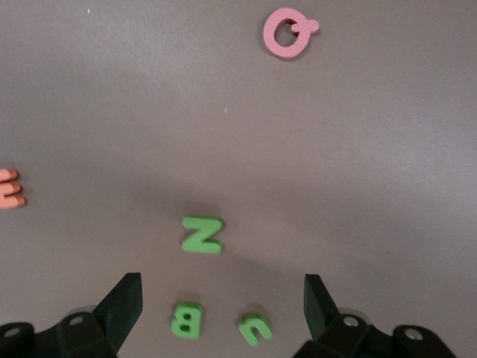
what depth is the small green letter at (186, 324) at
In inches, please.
Roughly 10.1 in.

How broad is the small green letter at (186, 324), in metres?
Roughly 0.023 m.

